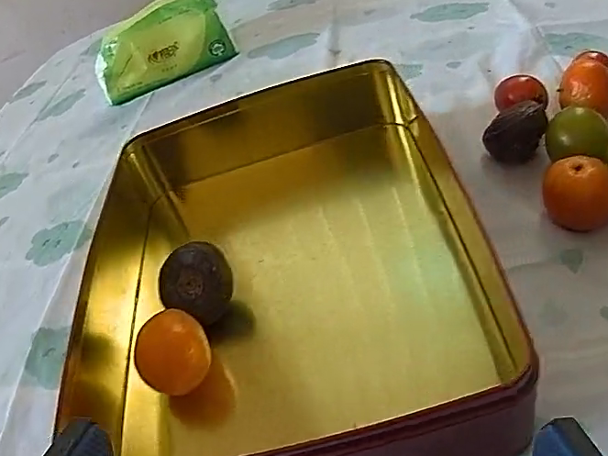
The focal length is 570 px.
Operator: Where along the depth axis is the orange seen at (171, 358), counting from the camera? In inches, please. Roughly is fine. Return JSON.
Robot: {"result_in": 9}
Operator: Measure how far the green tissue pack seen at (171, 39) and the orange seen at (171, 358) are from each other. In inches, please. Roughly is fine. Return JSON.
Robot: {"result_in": 15}
